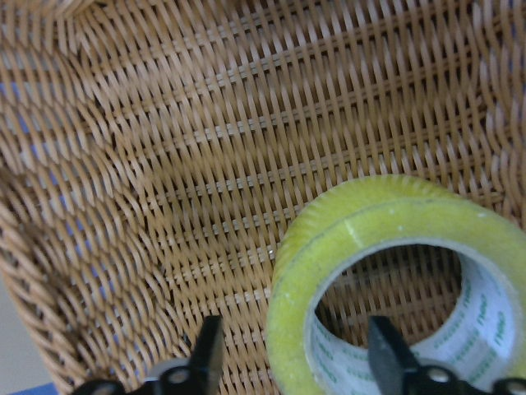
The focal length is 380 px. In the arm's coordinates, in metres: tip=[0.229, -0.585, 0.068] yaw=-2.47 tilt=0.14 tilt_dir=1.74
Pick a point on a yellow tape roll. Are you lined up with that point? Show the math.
Yellow tape roll: pixel (366, 216)
Spot straight below the gripper: (294, 335)
Offset right in the image ~ 0.026 m
Offset up in the image ~ 0.053 m
Image right, in the arm's axes = (cos(yaw), sin(yaw)) = (cos(-2.47), sin(-2.47)) = (-0.783, -0.622)
Image up, in the arm's axes = (-sin(yaw), cos(yaw)) = (0.622, -0.783)
Move = offset right * image right + offset up * image up = 0.026 * (-0.783, -0.622) + 0.053 * (0.622, -0.783) = (0.013, -0.058) m
Goal = tip + move = (0.229, -0.585) + (0.013, -0.058) = (0.242, -0.643) m
Length of the move = sqrt(0.013**2 + (-0.058)**2) = 0.059 m
Lined up (within 0.02 m)? 0.059 >= 0.02, so no
